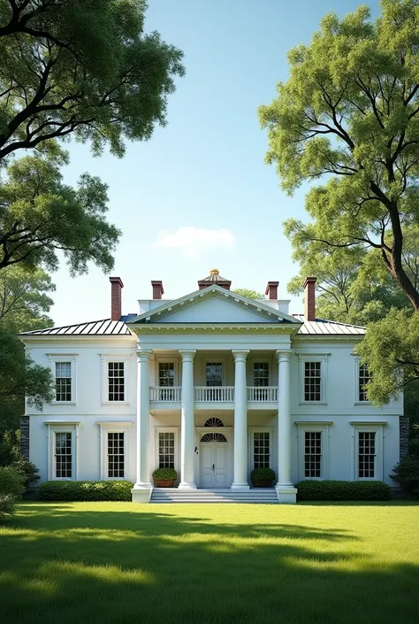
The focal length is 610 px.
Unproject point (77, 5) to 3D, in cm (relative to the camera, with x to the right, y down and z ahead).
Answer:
(-279, -646, 1288)

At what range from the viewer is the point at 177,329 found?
27.9 m

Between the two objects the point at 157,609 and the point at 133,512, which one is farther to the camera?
the point at 133,512

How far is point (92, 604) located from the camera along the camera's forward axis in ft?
24.5

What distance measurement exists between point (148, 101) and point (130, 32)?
67.0 inches

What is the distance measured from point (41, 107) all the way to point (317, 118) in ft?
35.8

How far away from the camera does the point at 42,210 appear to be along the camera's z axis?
1457cm

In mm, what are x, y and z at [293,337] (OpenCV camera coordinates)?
(4090, 1255, 29875)

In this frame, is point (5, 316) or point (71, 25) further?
point (5, 316)

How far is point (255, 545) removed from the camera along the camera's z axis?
11.9m

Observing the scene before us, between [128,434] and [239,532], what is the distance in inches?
643

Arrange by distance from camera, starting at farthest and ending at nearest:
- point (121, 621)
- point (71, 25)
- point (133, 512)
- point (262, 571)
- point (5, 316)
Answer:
1. point (5, 316)
2. point (133, 512)
3. point (71, 25)
4. point (262, 571)
5. point (121, 621)

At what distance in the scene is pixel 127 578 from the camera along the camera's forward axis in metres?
8.77

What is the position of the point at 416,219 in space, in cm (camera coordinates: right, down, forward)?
(712, -319, 2095)

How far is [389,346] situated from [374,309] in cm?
2007

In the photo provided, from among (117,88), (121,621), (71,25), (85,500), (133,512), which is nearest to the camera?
(121,621)

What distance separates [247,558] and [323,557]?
1.32 m

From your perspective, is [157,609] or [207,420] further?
[207,420]

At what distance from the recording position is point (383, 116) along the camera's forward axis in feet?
65.7

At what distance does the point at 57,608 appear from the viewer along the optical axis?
7336mm

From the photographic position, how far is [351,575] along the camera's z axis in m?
9.12

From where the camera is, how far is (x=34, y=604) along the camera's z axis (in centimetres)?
748

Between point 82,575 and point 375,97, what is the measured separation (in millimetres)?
18032
